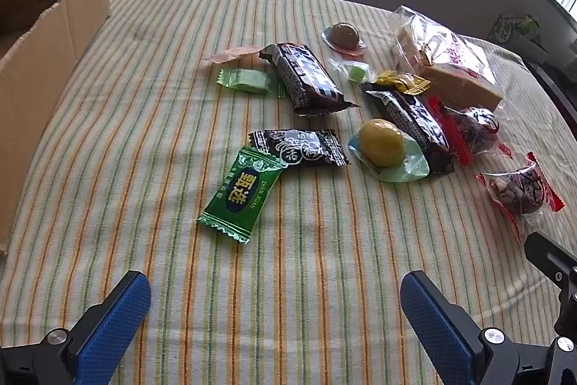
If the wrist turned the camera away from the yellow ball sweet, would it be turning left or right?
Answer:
Left
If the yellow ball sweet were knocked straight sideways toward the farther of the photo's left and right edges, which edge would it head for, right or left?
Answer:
Left
